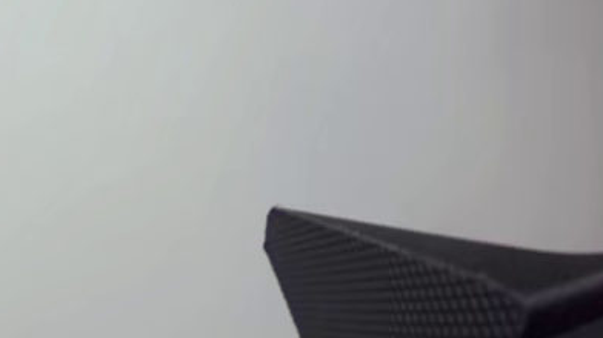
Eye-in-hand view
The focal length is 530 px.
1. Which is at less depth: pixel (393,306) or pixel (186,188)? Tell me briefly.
Closer: pixel (393,306)
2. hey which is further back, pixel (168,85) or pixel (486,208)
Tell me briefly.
Pixel (486,208) lies farther out.
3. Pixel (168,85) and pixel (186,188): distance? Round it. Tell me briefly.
Looks like 13 centimeters.
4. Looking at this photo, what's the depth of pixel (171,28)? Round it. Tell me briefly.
Estimated at 63 centimeters.
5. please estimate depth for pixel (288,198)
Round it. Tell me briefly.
It's 68 centimeters away.
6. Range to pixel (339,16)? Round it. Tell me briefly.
I'd estimate 72 centimeters.
